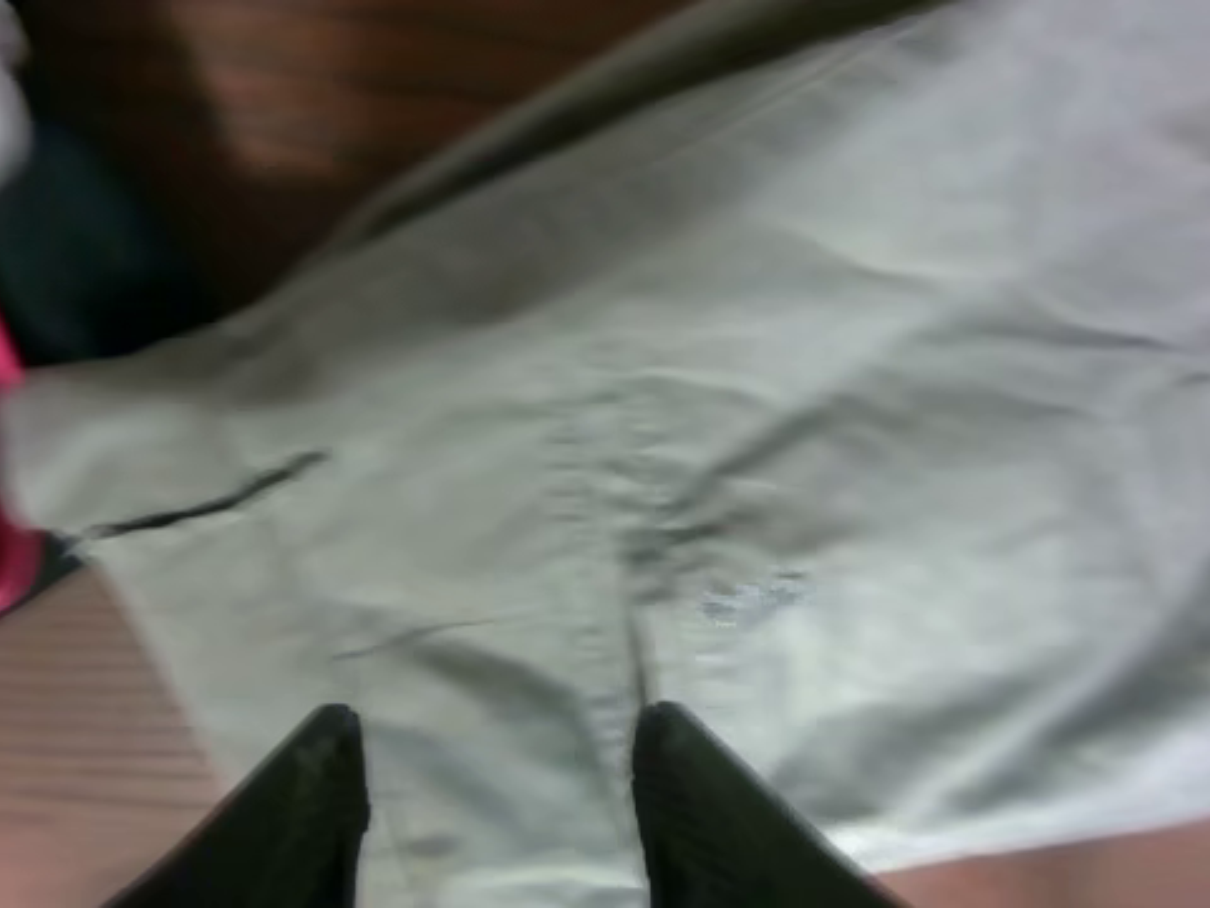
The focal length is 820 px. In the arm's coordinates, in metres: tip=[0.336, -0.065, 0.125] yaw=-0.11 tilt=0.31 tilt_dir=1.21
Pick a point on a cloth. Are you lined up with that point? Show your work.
Cloth: at (772, 392)
Where the gripper would land: (459, 502)
Error right in the picture ~ 0.085 m
Error up in the picture ~ 0.031 m
Picture right, in the arm's axes = (cos(yaw), sin(yaw)) = (cos(-0.11), sin(-0.11)) = (0.994, -0.110)
Picture up, in the arm's axes = (-sin(yaw), cos(yaw)) = (0.110, 0.994)
Move = error right * picture right + error up * picture up = 0.085 * (0.994, -0.110) + 0.031 * (0.110, 0.994) = (0.088, 0.021) m
Goal = tip + move = (0.336, -0.065) + (0.088, 0.021) = (0.424, -0.044) m
Length of the move = sqrt(0.088**2 + 0.021**2) = 0.090 m
Lined up (within 0.02 m)? 0.090 >= 0.02, so no
